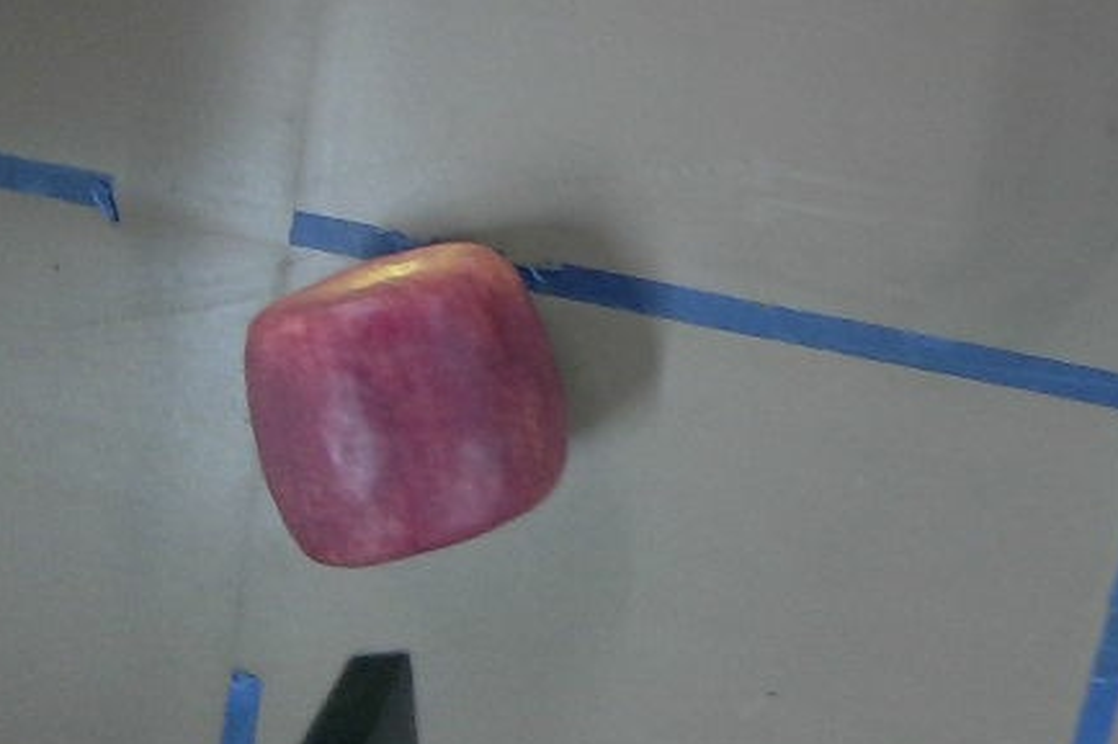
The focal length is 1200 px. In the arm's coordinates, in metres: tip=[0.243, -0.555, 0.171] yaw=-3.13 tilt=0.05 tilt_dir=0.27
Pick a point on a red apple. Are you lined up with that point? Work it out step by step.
Red apple: pixel (405, 390)
Spot straight below the gripper: (760, 373)
Gap right in the picture ~ -0.084 m
Gap up in the picture ~ 0.009 m
Picture right, in the arm's axes = (cos(yaw), sin(yaw)) = (cos(-3.13), sin(-3.13)) = (-1.000, -0.012)
Picture up, in the arm's axes = (-sin(yaw), cos(yaw)) = (0.012, -1.000)
Move = gap right * picture right + gap up * picture up = -0.084 * (-1.000, -0.012) + 0.009 * (0.012, -1.000) = (0.084, -0.008) m
Target = tip + move = (0.243, -0.555) + (0.084, -0.008) = (0.327, -0.563) m
Length of the move = sqrt(0.084**2 + (-0.008)**2) = 0.084 m
Lined up (within 0.02 m)? 0.084 >= 0.02, so no
